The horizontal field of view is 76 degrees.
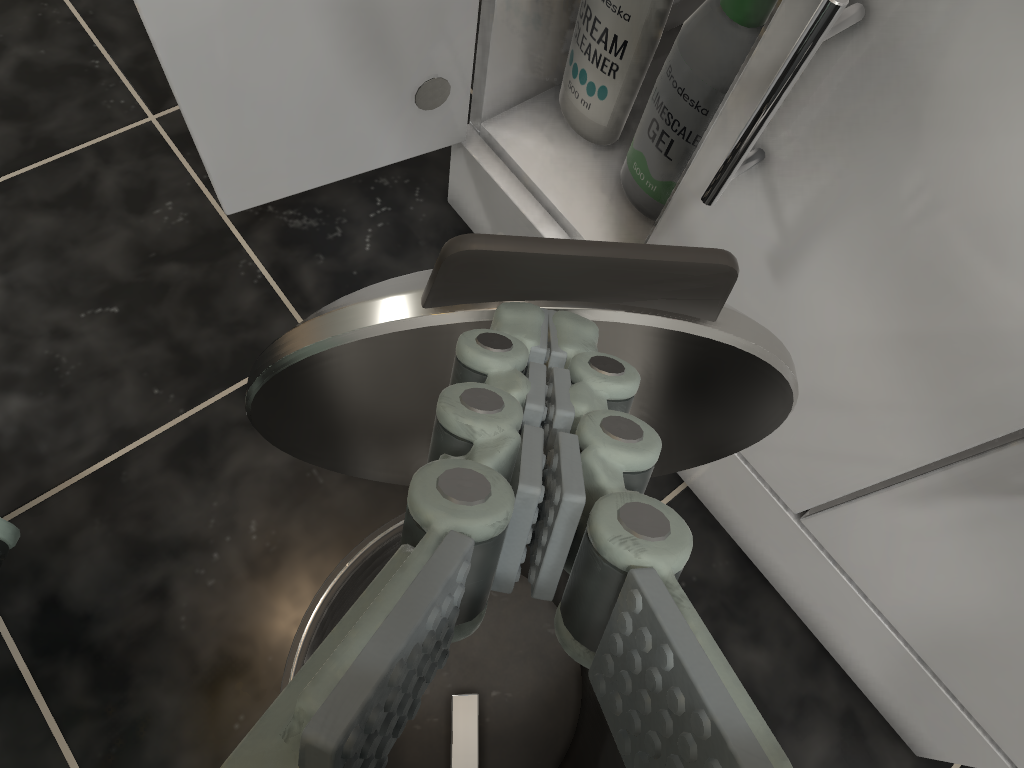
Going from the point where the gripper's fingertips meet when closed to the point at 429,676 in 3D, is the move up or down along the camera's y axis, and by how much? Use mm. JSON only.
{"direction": "down", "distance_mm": 39}

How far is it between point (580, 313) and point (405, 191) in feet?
1.913

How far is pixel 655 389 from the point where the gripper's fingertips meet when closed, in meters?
0.073

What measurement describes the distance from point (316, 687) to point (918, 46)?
314 millimetres

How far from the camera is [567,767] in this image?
0.470 m

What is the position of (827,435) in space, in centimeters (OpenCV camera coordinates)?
(20.5, 3.3, 42.6)

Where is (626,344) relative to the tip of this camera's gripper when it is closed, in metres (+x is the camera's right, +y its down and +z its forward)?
(0.025, -0.010, 0.028)

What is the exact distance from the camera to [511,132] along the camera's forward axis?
600 millimetres

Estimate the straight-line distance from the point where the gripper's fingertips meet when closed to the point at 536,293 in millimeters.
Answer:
23

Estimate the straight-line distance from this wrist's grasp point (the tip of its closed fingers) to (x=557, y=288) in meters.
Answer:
0.024

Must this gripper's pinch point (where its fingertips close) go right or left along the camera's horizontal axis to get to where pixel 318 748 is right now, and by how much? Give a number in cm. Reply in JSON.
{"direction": "left", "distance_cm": 2.3}

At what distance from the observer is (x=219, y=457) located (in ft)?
1.861

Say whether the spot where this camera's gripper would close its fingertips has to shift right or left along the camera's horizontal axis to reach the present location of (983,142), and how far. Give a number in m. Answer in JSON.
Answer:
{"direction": "right", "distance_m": 0.182}

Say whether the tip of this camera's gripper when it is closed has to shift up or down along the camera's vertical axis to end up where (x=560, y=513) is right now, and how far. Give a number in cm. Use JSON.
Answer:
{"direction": "down", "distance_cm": 2.0}

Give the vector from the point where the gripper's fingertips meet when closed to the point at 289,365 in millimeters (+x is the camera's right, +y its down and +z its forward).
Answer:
(-69, -4, 37)

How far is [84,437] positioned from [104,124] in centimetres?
34.2

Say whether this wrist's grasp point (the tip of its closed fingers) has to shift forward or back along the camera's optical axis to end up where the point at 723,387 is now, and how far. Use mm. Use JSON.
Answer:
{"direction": "forward", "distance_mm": 60}

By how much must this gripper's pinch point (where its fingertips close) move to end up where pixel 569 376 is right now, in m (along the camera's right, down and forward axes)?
(0.005, -0.001, -0.020)

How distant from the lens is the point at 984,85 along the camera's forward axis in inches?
9.87

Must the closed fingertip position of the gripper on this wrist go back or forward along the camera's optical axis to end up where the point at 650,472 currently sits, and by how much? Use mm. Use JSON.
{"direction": "back", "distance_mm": 36}
